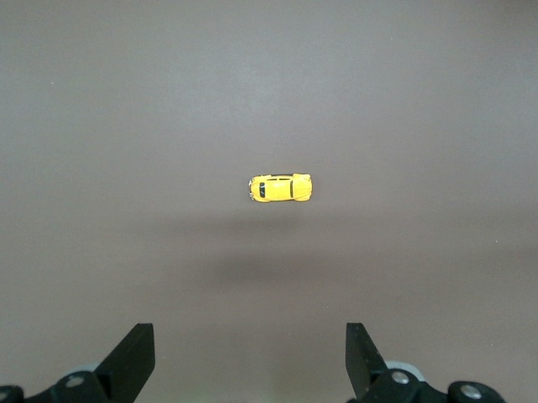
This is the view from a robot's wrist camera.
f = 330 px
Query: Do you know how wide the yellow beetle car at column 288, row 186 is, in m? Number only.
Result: 0.045
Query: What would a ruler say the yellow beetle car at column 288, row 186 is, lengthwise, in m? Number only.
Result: 0.107
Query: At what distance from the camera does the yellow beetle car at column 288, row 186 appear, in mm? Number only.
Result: 554
